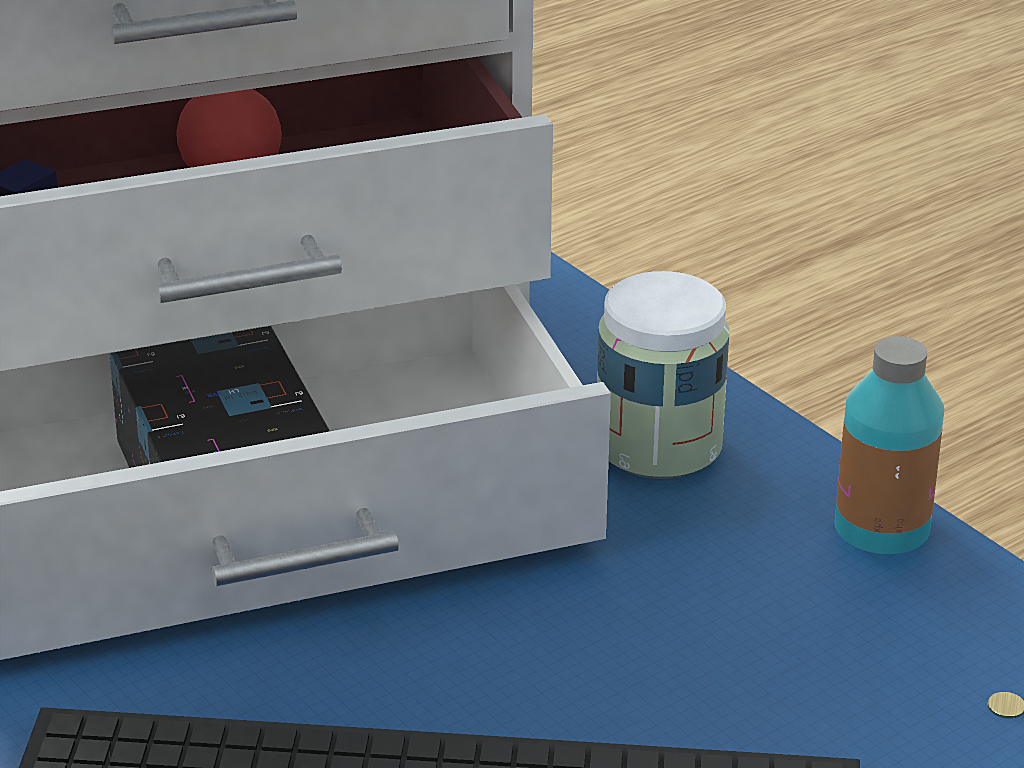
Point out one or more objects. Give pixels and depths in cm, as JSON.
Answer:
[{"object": "bottle", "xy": [890, 452], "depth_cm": 147.5}, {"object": "coin", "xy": [1006, 705], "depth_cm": 139.8}]

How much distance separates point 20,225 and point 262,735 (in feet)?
0.991

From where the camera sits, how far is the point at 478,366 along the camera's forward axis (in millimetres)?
1653

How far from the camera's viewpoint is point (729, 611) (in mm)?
1468

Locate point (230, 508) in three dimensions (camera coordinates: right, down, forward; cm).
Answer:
(-15.3, 6.8, 140.1)

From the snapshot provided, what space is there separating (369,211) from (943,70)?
104.36 inches

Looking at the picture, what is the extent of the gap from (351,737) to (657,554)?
0.250m

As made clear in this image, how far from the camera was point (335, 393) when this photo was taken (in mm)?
1626

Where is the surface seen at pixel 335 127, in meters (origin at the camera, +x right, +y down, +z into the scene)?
(-0.114, -0.166, 1.669)

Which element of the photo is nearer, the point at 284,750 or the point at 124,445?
the point at 284,750

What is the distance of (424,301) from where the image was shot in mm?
1639

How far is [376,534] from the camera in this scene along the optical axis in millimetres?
1410

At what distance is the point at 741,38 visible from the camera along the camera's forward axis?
4057mm

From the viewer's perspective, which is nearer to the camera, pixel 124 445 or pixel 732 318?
pixel 124 445

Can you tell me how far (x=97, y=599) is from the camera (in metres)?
1.404

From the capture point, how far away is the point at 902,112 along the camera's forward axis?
12.623ft

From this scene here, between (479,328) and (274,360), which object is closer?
(274,360)

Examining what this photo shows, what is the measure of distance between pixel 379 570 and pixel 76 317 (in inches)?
8.69
